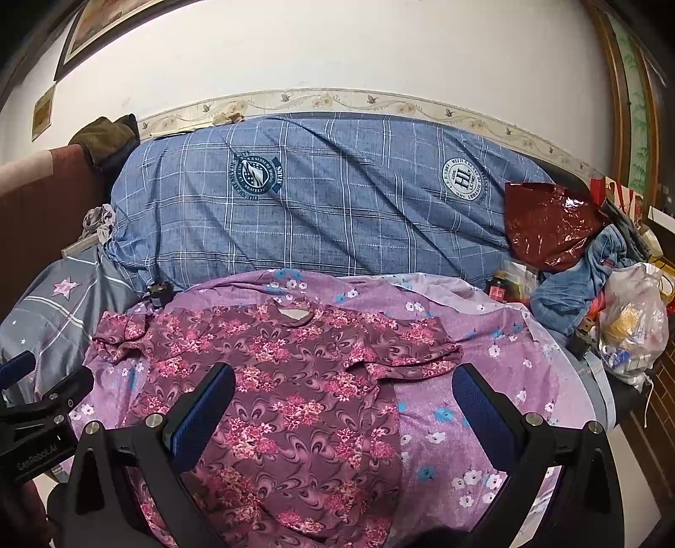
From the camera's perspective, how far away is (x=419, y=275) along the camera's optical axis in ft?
1.960

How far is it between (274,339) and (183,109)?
88.2 centimetres

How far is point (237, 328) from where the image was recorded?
0.459 meters

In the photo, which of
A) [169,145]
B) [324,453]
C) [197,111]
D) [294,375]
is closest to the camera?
[324,453]

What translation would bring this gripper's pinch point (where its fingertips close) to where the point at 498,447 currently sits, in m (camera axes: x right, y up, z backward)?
(0.053, -0.019, 0.064)

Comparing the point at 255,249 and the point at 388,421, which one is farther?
the point at 255,249

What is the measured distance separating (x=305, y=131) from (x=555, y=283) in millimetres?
721

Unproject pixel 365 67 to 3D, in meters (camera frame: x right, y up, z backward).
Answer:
(0.079, 0.748, -0.639)

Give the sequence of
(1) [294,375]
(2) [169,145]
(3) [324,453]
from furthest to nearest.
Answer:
(2) [169,145], (1) [294,375], (3) [324,453]

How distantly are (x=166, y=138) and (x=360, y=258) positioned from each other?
68.2 centimetres

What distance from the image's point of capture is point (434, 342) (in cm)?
39.1

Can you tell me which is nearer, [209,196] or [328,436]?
[328,436]

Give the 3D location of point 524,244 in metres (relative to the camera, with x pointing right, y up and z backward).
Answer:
(0.488, 0.117, -0.564)

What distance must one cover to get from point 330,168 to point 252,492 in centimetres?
62.7

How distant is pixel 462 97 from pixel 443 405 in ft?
3.251

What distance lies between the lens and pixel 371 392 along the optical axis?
1.079ft

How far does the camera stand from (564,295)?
1.446 feet

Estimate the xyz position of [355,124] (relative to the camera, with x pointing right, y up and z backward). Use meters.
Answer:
(0.034, 0.424, -0.576)

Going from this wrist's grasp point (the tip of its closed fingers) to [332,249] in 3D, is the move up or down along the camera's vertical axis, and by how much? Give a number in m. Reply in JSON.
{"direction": "up", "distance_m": 0.125}

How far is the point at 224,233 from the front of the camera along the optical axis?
568mm

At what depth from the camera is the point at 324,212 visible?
0.579 meters

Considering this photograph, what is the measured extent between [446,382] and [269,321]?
0.327 meters

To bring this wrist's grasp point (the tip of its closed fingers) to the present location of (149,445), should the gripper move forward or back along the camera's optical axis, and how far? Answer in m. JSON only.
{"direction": "back", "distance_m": 0.079}

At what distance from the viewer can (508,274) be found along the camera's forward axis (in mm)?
580

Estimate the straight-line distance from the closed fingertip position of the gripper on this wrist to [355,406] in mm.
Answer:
234

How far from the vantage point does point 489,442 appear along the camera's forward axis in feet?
0.237
